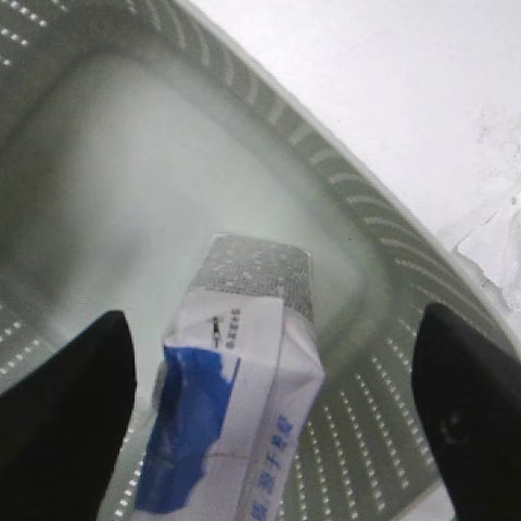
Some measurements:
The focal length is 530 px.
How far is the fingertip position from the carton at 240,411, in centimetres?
1.5 centimetres.
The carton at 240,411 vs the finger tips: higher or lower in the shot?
Lower.
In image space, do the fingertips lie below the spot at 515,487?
No.
